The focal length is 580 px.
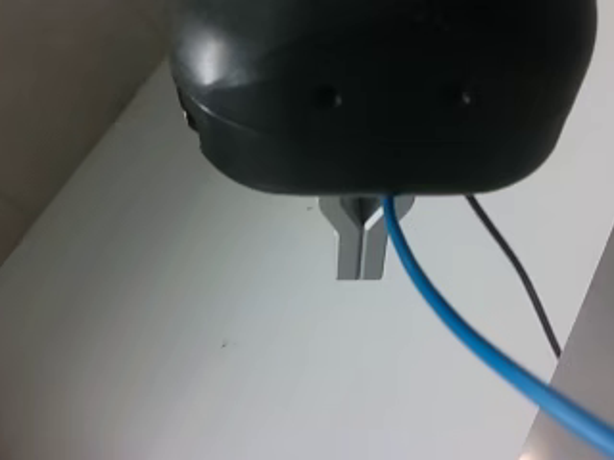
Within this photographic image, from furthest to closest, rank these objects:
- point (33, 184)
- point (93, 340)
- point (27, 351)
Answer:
point (33, 184), point (27, 351), point (93, 340)

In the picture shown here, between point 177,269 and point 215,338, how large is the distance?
11.93 inches

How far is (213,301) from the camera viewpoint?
1396mm

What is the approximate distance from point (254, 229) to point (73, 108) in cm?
111.5

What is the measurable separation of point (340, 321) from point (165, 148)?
42.43 inches

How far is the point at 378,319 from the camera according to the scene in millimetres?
1117

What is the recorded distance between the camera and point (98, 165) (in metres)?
2.142

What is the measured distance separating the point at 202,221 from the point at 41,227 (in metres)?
0.798

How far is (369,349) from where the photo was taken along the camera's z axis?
42.74 inches

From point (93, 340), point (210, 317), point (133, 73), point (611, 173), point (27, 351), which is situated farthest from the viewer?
point (133, 73)

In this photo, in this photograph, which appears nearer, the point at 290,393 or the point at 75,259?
the point at 290,393

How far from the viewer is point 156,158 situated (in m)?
1.970

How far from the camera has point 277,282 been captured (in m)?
1.325

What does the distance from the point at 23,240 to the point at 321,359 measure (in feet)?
4.767

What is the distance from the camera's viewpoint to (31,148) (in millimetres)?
2115

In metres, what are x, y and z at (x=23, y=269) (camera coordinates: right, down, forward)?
(-0.947, 0.132, 1.967)

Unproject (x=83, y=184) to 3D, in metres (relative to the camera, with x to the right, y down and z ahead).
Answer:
(-0.800, -0.161, 2.110)

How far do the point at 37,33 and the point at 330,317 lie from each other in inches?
61.85

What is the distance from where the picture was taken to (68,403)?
1450 millimetres

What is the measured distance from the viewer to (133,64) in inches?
92.19

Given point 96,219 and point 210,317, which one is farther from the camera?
point 96,219

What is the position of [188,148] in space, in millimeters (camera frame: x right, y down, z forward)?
(-381, -263, 1898)

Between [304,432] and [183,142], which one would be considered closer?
[304,432]
